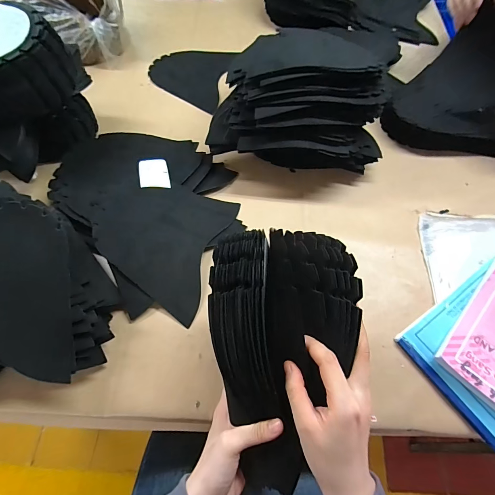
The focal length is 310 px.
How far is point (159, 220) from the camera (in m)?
0.558
